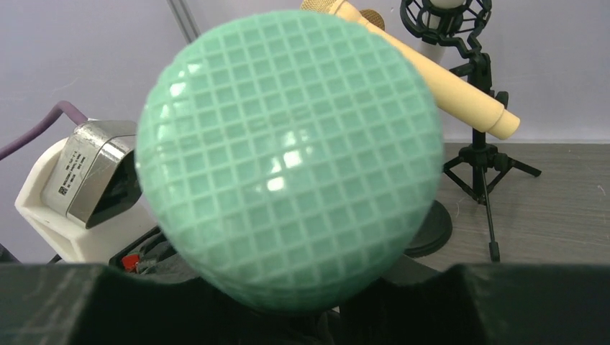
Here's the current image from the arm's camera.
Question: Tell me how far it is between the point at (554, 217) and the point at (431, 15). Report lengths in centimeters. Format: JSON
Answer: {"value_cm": 27.3}

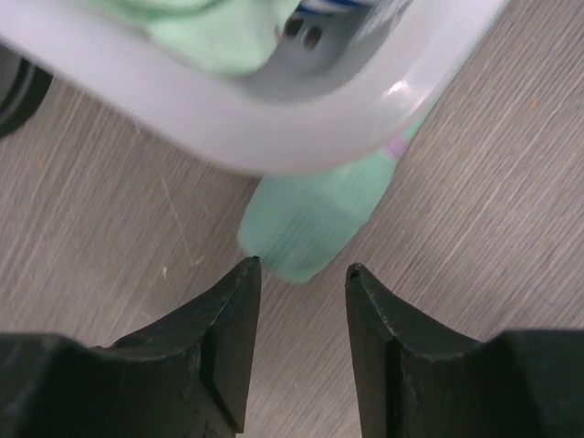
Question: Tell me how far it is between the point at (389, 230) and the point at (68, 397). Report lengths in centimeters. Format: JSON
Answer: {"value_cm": 15.6}

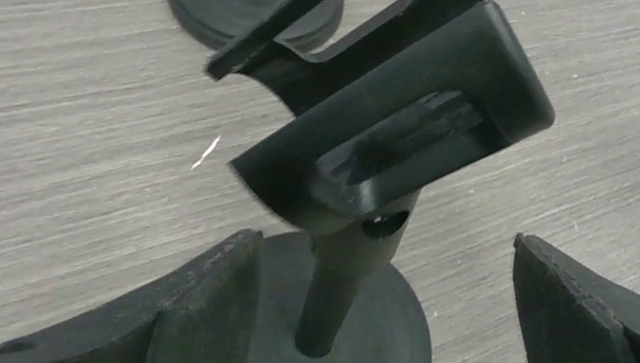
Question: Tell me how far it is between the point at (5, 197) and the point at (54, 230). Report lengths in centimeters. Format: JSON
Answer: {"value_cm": 2.9}

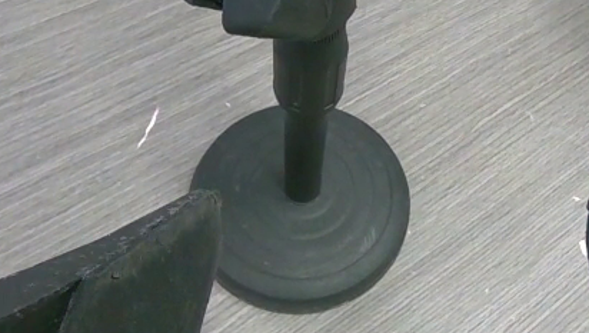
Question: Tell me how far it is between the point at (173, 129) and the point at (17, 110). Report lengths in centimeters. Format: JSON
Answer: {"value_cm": 7.8}

